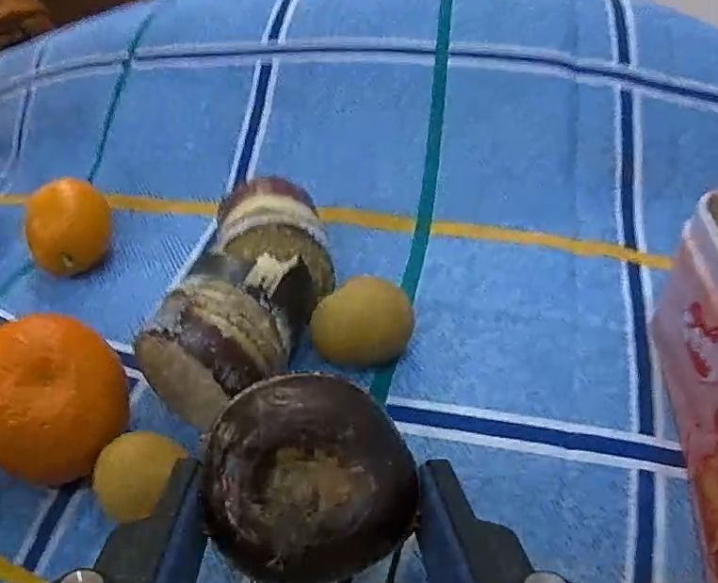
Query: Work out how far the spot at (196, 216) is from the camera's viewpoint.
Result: 230 mm.
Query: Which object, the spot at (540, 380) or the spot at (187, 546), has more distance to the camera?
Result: The spot at (540, 380).
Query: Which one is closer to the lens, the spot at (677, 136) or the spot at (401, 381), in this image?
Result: The spot at (401, 381).
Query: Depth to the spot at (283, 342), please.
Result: 155 mm.
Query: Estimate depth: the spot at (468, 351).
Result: 172 mm.
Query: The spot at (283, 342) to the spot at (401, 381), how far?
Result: 37 mm.
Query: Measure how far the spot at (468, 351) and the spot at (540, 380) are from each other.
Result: 24 mm.
